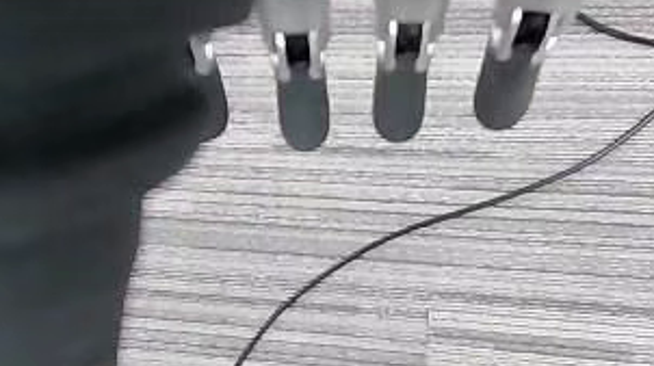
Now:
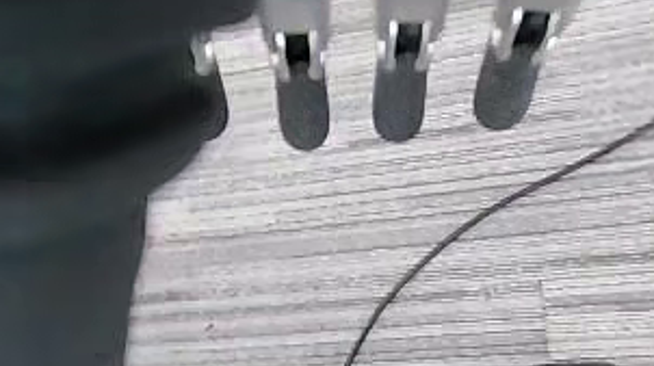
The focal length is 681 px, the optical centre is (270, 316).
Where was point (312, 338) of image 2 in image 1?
[212, 329]
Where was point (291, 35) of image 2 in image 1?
on the gripper
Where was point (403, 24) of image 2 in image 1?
on the gripper
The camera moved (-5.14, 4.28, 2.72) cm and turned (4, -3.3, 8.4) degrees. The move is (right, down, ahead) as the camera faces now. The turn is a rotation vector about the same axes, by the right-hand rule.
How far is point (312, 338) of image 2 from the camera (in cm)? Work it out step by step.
Same point in image 1: (212, 329)
Lens distortion: small
Corrected for the turn = (212, 329) rotated by (-4, 3.3, -8.4) degrees = (257, 382)
Shift in x = 257 - 312 = -55 px
Pixels from centre = 257 - 270 = -13 px
Depth = (focal length * move right - pixels from centre * move ahead) / shift = (681 * (-5.14) - (-13) * 2.72) / (-55) = (-3500.34 - (-35.36)) / (-55) = -3464.98 / (-55) = 63.0 cm
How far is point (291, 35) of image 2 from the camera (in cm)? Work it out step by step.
Same point in image 1: it moves with the camera, so can't triangulate
Depth: about 15.2 cm
